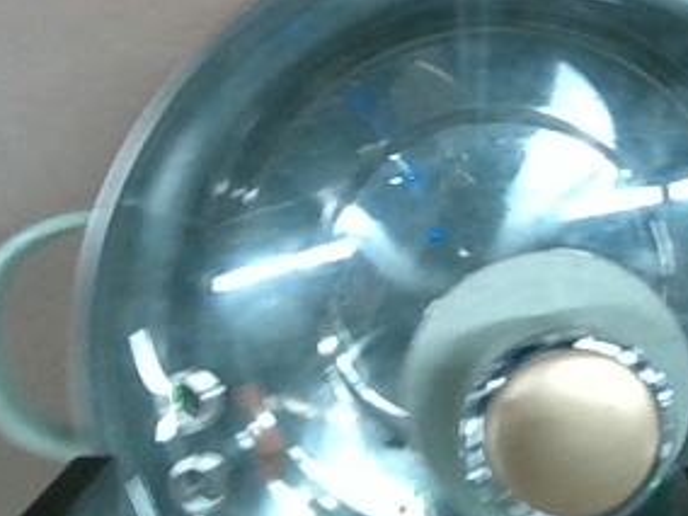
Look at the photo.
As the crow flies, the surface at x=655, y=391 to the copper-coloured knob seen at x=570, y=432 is 0.02 metres.
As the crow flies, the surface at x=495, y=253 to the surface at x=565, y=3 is 0.09 metres.
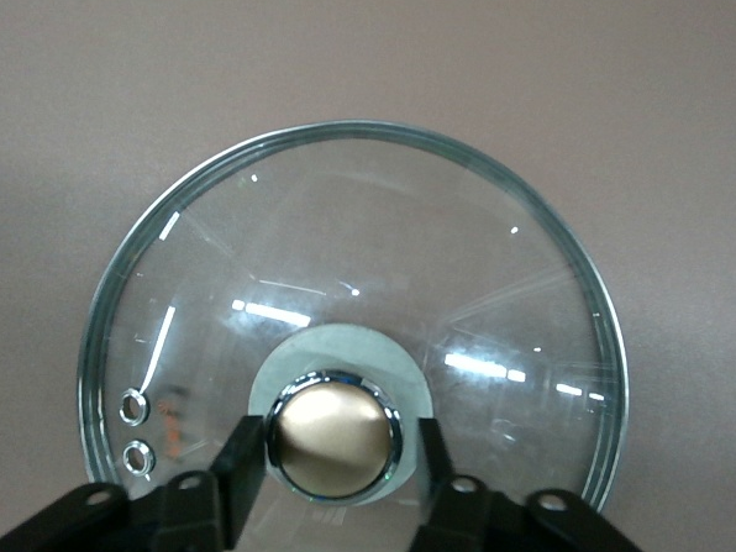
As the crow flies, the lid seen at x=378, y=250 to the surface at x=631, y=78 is 0.14 metres.
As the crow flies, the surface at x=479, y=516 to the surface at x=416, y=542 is 0.02 metres.
